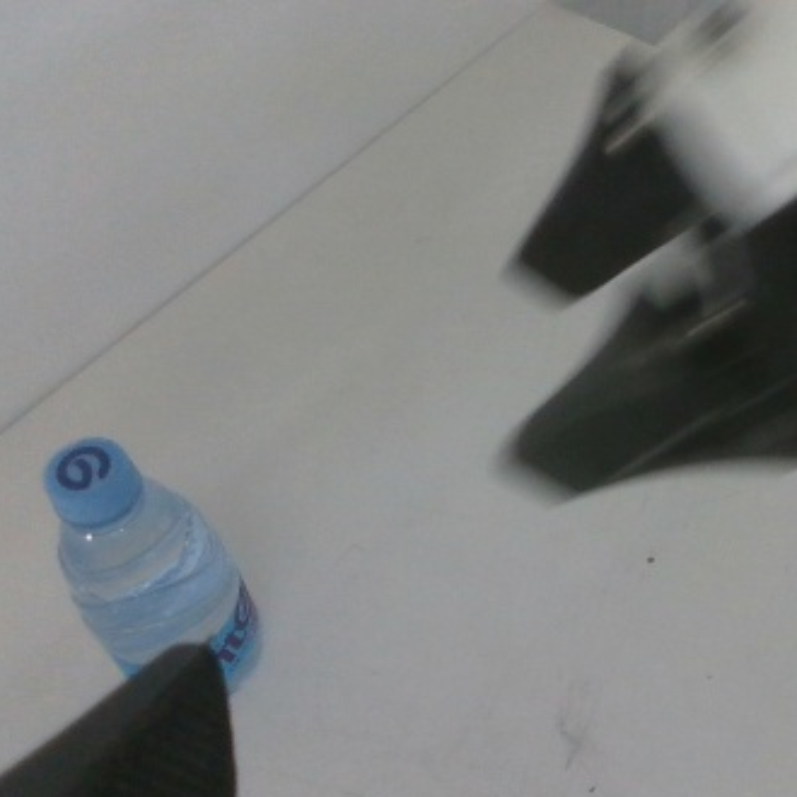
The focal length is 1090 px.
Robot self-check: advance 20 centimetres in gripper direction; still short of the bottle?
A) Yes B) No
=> A
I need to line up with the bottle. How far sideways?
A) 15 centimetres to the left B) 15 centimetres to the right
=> A
